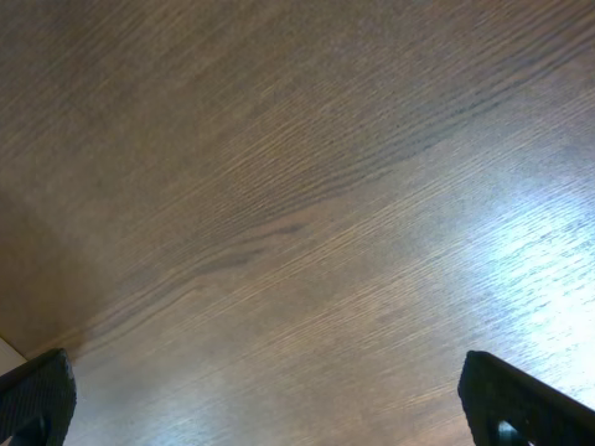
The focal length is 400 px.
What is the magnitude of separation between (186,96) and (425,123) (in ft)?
0.553

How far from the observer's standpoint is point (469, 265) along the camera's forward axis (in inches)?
12.24

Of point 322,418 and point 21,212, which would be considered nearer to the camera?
point 21,212

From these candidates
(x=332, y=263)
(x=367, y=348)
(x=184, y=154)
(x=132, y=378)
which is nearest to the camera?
(x=184, y=154)

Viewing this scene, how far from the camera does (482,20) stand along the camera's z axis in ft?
0.856

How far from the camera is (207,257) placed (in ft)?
1.049

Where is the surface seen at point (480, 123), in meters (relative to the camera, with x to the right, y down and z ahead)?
(0.123, -0.068, 0.280)

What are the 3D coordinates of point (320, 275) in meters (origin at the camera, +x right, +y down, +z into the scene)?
(0.018, 0.041, 0.320)

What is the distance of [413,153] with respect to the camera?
0.288 m

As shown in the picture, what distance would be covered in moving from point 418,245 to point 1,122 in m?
0.334

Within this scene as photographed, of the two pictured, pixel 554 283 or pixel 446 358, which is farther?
pixel 446 358

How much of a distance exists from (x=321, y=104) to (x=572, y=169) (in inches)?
6.97

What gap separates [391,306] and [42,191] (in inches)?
11.60

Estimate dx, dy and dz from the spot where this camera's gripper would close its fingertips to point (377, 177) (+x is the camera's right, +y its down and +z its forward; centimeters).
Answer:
(6.4, -6.7, 20.0)

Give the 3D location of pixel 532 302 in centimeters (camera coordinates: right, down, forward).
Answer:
(17.9, 6.1, 31.8)

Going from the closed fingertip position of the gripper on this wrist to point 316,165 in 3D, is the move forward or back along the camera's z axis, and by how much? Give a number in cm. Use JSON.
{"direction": "forward", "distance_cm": 19.9}

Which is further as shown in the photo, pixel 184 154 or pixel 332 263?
pixel 332 263

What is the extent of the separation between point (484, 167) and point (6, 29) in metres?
0.355

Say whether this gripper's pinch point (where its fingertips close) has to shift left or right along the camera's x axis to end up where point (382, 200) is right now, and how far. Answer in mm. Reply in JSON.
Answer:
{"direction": "right", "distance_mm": 68}

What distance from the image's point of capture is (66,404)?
0.088 m

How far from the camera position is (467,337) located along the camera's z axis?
329 millimetres

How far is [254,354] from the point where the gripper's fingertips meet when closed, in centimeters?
26.4

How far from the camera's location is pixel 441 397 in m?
0.347

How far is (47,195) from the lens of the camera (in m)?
0.311

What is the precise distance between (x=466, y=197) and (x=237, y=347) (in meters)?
0.219

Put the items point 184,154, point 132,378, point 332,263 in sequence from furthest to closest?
point 132,378, point 332,263, point 184,154

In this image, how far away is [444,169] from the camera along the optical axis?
290 millimetres
